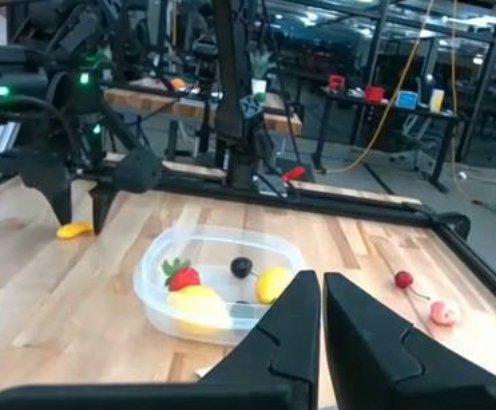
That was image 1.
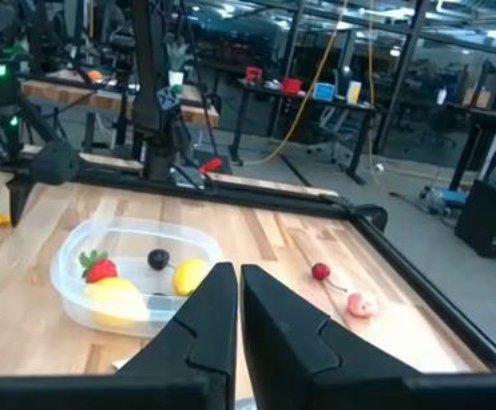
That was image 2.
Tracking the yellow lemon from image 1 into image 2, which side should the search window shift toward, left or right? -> left
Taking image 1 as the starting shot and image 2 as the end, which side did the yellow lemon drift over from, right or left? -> right
